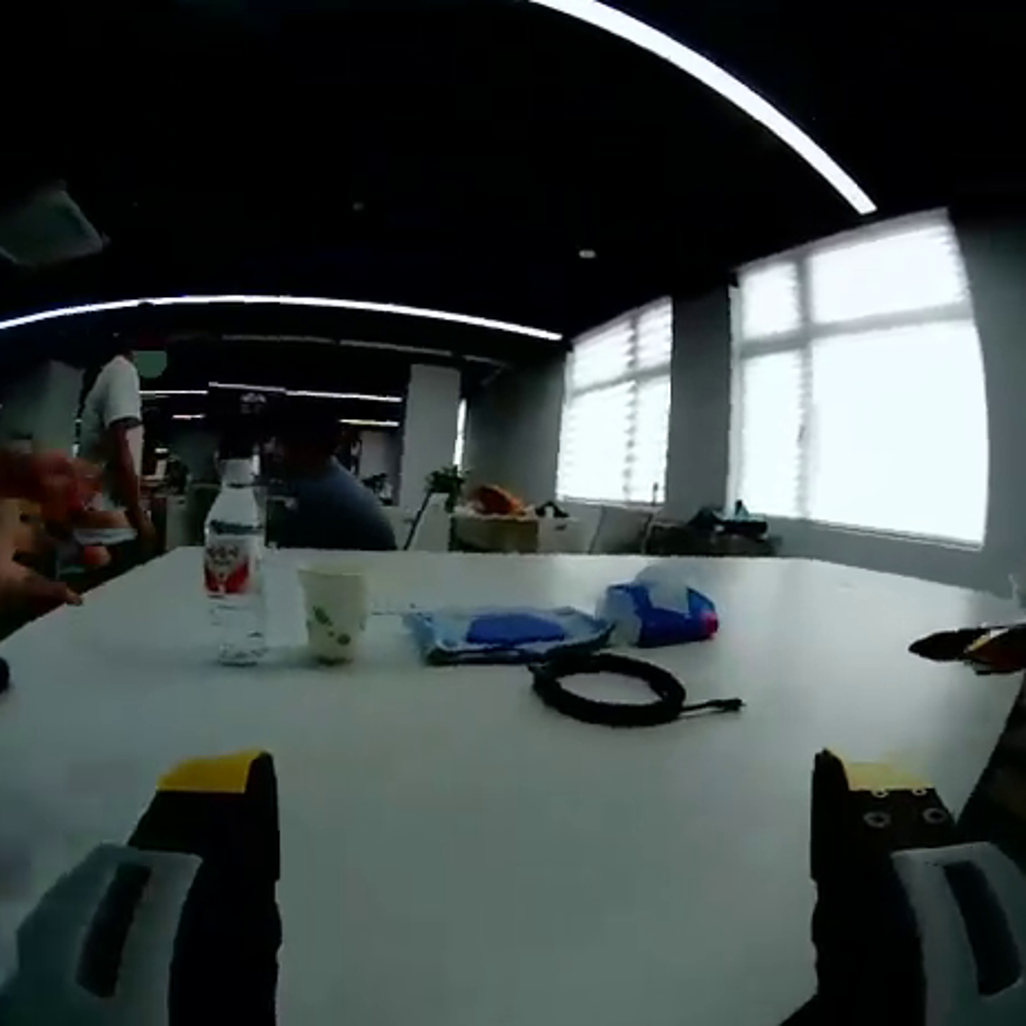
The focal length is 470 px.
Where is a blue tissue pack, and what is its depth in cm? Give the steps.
Pixel: (487, 634)
Endpoints: (414, 635), (609, 635)
Size in the image = 609 - 414 = 195 px
True size ~ 21.0 cm
Depth = focal length * true size / size in the image = 470 * 21.0 / 195 = 50.6 cm
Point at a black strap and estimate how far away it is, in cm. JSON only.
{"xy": [625, 716], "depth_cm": 32.7}
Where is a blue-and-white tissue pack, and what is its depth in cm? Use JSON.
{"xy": [656, 611], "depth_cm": 54.3}
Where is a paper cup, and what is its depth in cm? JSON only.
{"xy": [334, 598], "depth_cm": 36.7}
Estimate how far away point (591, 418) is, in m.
4.564
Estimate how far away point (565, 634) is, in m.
0.511
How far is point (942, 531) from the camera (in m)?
1.677
